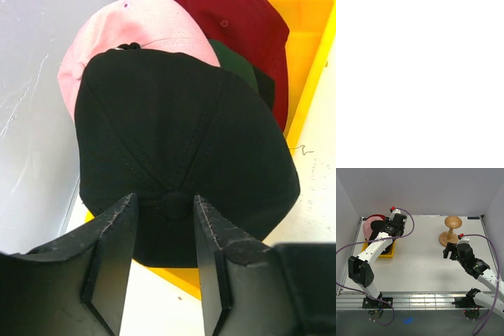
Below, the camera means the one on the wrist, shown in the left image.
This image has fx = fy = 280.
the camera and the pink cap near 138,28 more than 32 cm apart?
no

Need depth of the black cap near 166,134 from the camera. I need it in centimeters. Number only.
16.0

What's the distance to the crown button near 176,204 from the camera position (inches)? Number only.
6.0

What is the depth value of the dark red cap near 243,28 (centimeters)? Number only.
29.4

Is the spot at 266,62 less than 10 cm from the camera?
no

